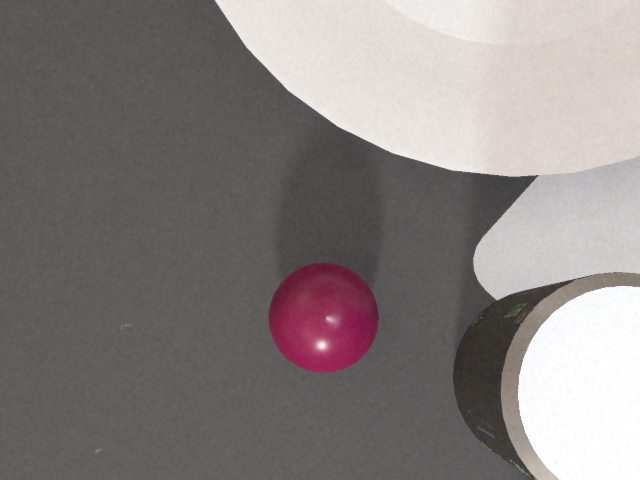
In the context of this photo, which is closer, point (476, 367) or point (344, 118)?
point (476, 367)

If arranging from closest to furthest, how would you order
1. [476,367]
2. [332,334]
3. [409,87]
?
1. [476,367]
2. [332,334]
3. [409,87]

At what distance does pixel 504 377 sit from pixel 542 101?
148 millimetres

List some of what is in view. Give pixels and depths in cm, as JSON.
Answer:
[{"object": "ball", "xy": [323, 317], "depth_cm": 38.2}]

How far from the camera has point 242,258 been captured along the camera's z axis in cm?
42.4

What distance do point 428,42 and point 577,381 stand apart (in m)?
0.172

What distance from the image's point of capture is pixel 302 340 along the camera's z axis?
38.5 cm

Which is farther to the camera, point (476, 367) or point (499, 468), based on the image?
point (499, 468)

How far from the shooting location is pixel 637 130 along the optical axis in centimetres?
40.6

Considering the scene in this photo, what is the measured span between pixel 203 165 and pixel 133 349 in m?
0.075

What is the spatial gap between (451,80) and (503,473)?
149 mm

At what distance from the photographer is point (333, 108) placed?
405mm

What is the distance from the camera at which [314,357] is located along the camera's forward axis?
387 mm

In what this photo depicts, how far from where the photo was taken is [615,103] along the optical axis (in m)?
0.412

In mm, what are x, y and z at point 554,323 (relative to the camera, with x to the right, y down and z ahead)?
(63, 23, 300)

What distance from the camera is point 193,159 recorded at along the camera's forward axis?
42.8cm

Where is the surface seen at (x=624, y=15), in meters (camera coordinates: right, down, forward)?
(0.117, -0.086, 0.426)

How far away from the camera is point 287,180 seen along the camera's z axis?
0.427 metres
